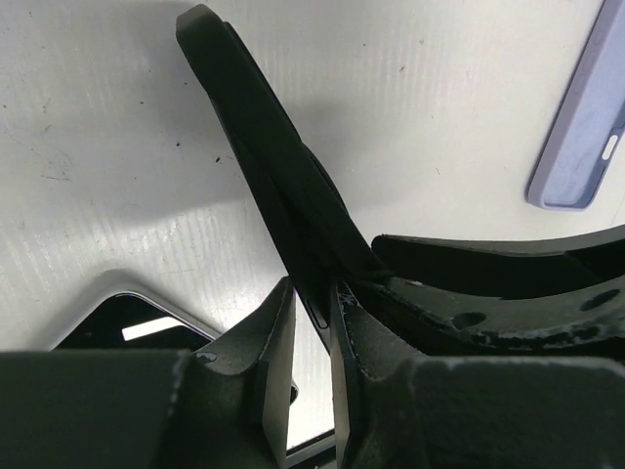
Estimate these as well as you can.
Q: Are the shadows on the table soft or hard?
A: Mostly soft
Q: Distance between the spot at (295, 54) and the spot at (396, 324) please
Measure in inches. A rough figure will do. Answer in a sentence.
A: From the spot at (295, 54) to the spot at (396, 324) it is 4 in.
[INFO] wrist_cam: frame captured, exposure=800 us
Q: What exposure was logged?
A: 800 us
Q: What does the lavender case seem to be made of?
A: It seems to be made of smooth plastic or silicone.
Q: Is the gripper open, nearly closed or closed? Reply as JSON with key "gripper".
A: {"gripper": "nearly closed"}
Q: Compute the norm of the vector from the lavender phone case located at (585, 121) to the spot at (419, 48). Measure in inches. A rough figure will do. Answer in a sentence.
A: The 3D distance between the lavender phone case located at (585, 121) and the spot at (419, 48) comes to 5 in.
